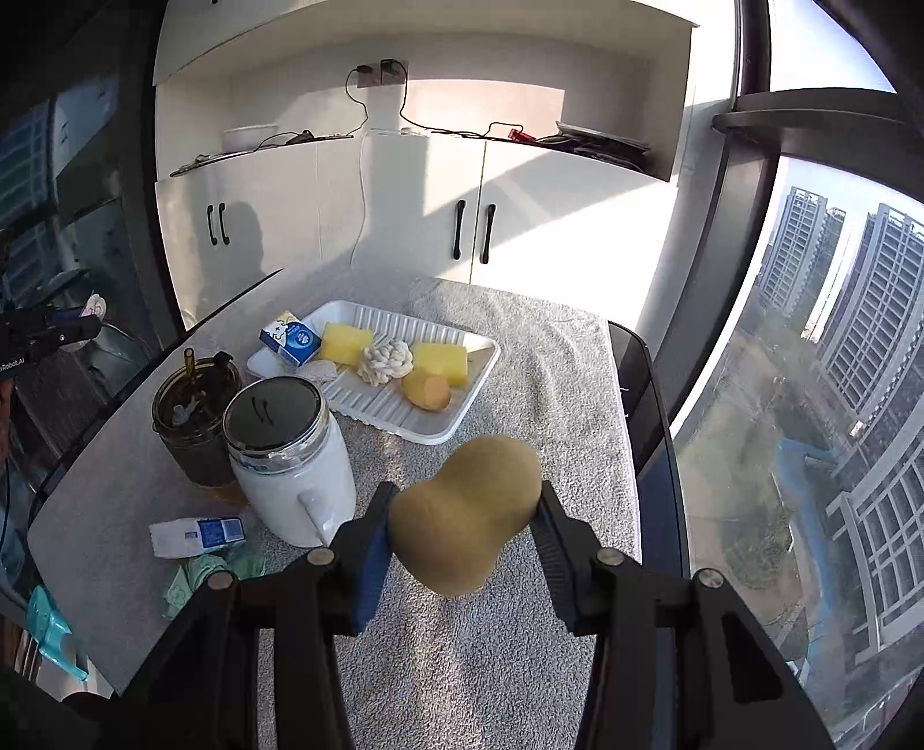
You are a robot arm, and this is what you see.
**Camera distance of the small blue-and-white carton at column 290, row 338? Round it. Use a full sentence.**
Seen from the camera, the small blue-and-white carton at column 290, row 338 lies at a depth of 40 cm.

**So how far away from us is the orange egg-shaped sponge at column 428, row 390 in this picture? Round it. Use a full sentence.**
The depth of the orange egg-shaped sponge at column 428, row 390 is 37 cm.

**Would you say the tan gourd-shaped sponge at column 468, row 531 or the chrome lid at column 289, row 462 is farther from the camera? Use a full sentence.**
Between the tan gourd-shaped sponge at column 468, row 531 and the chrome lid at column 289, row 462, the one lying at greater depth is the chrome lid.

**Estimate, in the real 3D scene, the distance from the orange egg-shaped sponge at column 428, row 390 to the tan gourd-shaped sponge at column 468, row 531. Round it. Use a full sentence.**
The distance of the orange egg-shaped sponge at column 428, row 390 from the tan gourd-shaped sponge at column 468, row 531 is about 28 cm.

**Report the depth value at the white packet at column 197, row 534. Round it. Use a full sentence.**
The range from the camera to the white packet at column 197, row 534 is 18 cm.

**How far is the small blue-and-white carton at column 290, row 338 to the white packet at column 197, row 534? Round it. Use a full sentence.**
The direct distance between the small blue-and-white carton at column 290, row 338 and the white packet at column 197, row 534 works out to 29 cm.

